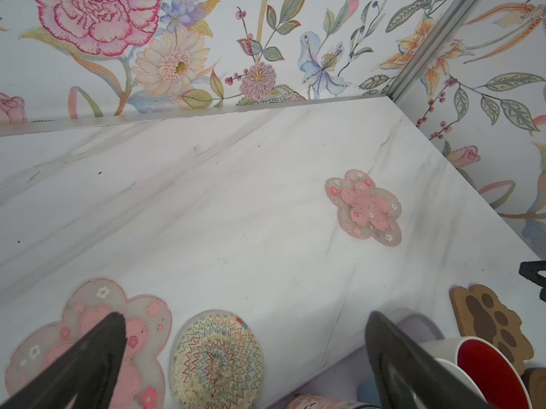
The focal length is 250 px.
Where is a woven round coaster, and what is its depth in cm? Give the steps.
Pixel: (217, 362)
Edges: (170, 361), (263, 361)
Span in the image = 263 - 170 = 93 px
True span ≈ 10.7 cm
Distance from the camera = focal length · true span / span in the image = 250 · 10.7 / 93 = 28.8 cm
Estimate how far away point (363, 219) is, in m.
0.448
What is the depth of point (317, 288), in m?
0.361
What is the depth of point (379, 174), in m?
0.527
